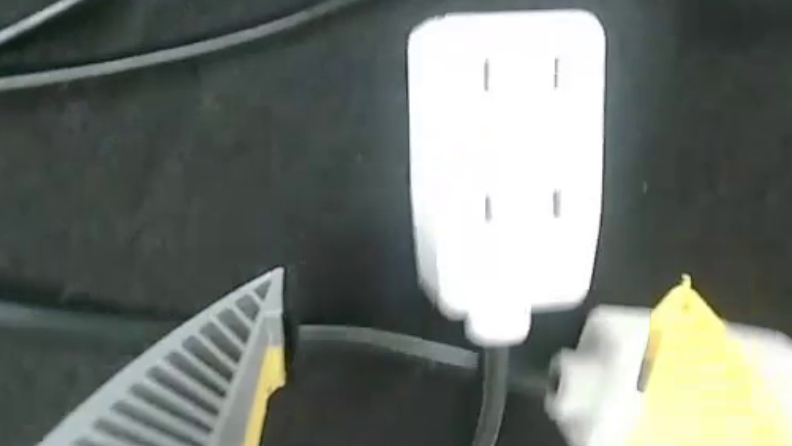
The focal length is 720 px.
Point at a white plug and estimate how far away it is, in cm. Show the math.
Location: (506, 86)
Edge pixels: (506, 13), (506, 342)
Size in pixels = 342 − 13 = 329 px
True size ≈ 5.7 cm
Distance = focal length × true size ÷ size in pixels = 720 × 5.7 ÷ 329 = 12.5 cm
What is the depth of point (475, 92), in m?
0.12
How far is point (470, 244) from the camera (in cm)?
12.1
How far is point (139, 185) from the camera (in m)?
0.13
